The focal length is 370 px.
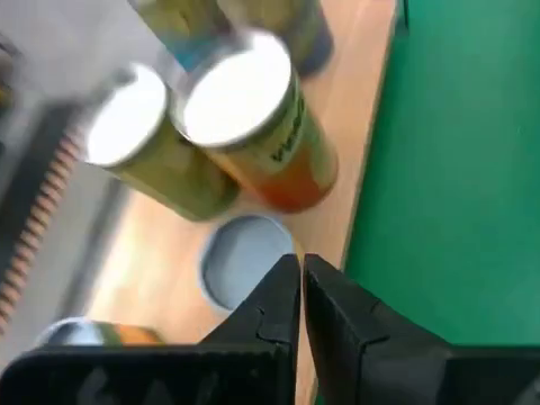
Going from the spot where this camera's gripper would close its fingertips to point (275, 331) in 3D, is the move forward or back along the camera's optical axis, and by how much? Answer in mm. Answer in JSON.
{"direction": "back", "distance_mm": 48}

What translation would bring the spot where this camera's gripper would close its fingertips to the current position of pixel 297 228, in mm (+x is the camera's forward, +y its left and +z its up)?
(143, -10, 2)

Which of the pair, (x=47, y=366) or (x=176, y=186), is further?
(x=176, y=186)

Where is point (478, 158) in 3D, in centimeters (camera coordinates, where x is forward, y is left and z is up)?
(26.7, -15.3, 3.3)

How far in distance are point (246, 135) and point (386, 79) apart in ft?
0.665

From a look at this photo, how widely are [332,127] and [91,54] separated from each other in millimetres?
2438

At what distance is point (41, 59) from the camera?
8.215 feet

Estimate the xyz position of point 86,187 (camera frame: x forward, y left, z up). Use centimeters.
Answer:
(175.2, 89.2, 7.3)

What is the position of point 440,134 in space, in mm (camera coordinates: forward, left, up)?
(286, -134, 53)

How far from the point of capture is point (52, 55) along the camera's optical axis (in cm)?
245.0

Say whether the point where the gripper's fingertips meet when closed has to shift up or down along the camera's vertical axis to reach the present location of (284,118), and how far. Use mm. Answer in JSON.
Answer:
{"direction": "up", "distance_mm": 61}

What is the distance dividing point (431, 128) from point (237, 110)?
0.180 m

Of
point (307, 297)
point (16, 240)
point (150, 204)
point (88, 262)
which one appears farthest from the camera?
point (16, 240)

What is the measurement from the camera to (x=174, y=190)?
9.46 inches

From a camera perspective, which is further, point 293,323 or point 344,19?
point 344,19

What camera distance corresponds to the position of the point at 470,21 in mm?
314

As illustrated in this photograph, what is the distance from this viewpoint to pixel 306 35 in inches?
10.35

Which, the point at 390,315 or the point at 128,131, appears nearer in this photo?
the point at 390,315

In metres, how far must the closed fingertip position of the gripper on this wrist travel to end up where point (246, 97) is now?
0.108

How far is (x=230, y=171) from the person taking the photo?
210mm

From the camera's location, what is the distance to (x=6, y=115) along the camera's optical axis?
2.378 metres

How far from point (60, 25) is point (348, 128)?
3.048 m

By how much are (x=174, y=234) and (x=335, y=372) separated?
0.241 meters

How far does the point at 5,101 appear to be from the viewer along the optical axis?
2444 millimetres

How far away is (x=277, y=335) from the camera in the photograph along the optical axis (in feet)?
0.197

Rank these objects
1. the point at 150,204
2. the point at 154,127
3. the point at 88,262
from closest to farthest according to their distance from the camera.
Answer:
1. the point at 154,127
2. the point at 150,204
3. the point at 88,262

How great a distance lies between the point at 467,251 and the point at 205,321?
0.611 ft
